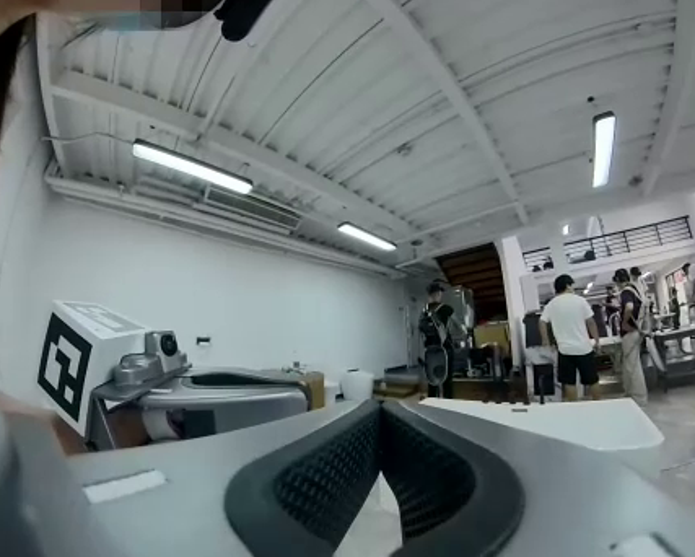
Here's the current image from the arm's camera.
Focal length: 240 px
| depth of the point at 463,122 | 1.79 meters |
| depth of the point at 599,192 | 2.34 meters |
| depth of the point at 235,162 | 2.36 meters |
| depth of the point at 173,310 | 2.81 meters |
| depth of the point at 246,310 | 3.44 meters |
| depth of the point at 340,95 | 1.64 meters |
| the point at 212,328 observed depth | 3.08 meters |
